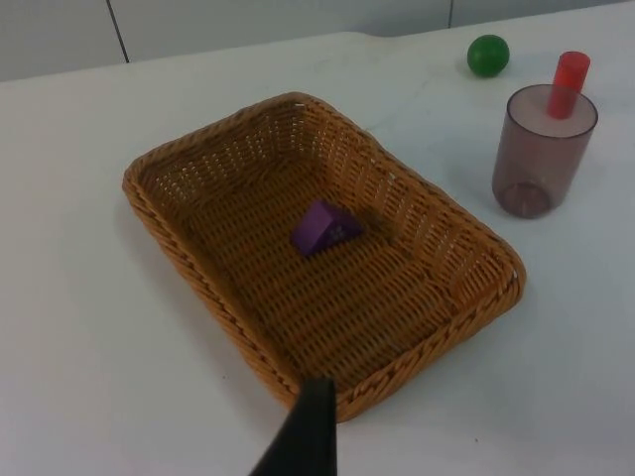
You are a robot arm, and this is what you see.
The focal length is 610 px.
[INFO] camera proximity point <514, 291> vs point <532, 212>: point <514, 291>
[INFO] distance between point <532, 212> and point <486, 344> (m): 0.146
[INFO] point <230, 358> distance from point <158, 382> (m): 0.055
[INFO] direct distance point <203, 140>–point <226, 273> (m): 0.126
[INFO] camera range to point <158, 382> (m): 0.454
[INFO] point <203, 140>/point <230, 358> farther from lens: point <203, 140>
